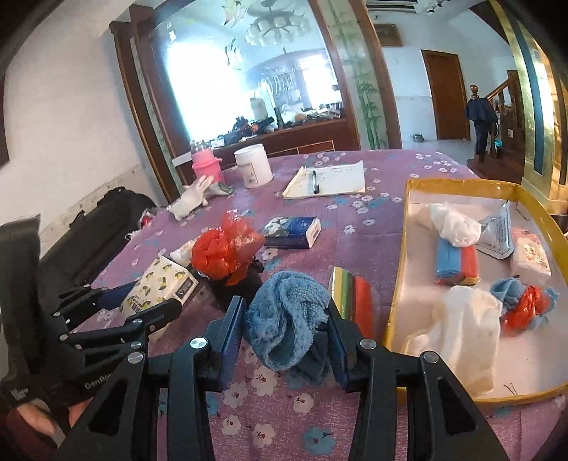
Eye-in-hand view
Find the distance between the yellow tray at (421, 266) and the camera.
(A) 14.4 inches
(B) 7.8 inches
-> (B)
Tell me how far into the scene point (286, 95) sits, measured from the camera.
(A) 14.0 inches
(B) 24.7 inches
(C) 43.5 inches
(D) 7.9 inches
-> (C)
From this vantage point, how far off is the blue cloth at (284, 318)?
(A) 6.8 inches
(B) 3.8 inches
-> (B)
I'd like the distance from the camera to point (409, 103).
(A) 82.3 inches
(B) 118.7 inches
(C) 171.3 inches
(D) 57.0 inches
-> (B)
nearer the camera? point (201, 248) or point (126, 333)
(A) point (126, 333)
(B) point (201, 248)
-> (A)
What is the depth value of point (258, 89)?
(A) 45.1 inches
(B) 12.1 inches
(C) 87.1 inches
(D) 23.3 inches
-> (A)
